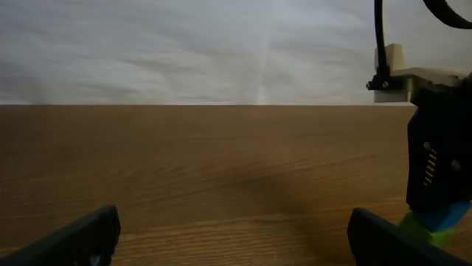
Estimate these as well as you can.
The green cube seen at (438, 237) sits 233 mm from the gripper's fingertips.
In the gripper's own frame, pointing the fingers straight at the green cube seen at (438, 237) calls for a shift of 185 mm right and 108 mm down.
